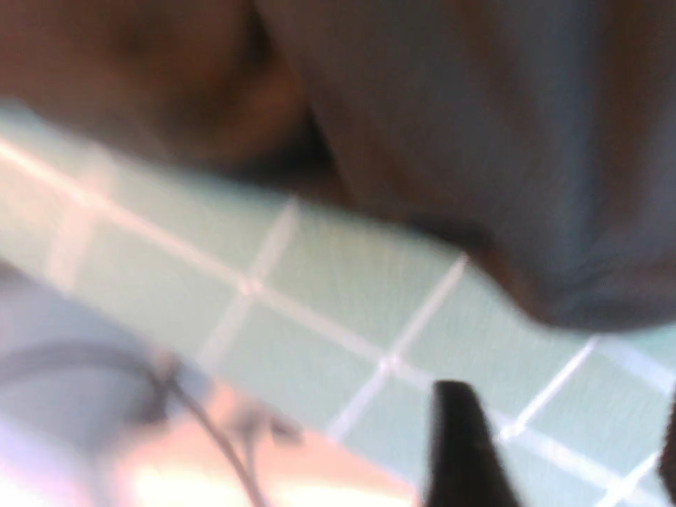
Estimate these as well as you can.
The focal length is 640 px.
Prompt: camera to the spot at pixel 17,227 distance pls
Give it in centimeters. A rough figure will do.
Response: 17 cm

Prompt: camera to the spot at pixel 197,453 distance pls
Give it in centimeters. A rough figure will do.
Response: 27 cm

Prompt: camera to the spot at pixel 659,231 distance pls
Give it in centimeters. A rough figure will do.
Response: 16 cm

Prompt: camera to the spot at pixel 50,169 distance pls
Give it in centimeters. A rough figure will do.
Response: 17 cm

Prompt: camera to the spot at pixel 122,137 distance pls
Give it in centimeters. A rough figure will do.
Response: 16 cm

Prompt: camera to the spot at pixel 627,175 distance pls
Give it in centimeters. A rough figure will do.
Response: 15 cm

